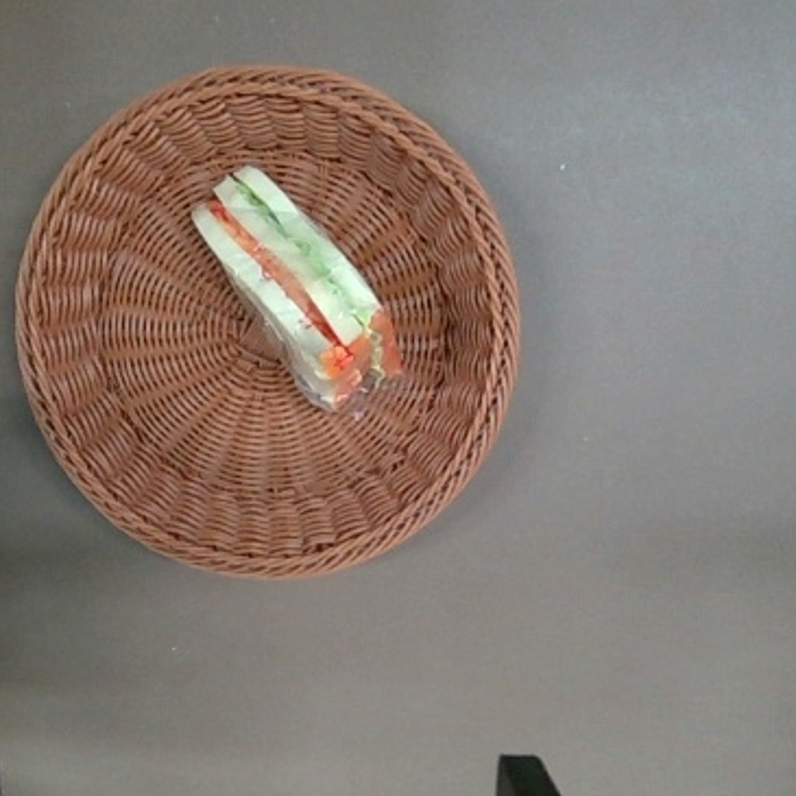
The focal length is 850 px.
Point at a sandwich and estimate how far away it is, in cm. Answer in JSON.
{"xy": [319, 306], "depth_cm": 42.6}
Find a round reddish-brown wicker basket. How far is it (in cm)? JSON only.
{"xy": [173, 419], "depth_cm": 55.0}
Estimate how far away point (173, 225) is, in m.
0.515
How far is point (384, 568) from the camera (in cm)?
58.7
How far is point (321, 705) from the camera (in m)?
0.620
